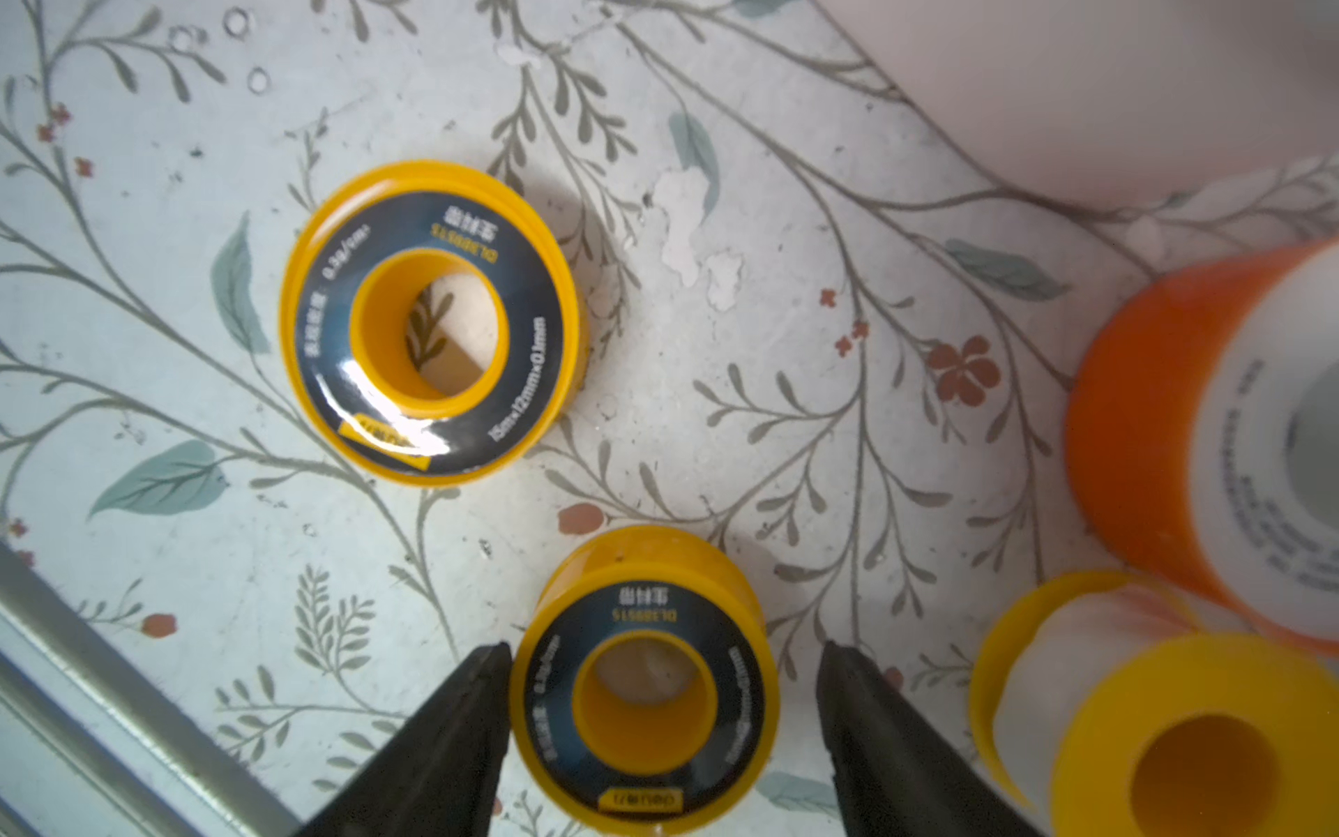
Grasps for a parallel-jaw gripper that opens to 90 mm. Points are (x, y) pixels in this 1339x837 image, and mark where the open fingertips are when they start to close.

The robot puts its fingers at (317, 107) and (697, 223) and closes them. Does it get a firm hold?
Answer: No

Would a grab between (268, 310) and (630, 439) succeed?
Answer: Yes

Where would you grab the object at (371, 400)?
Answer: [[446, 526], [478, 128]]

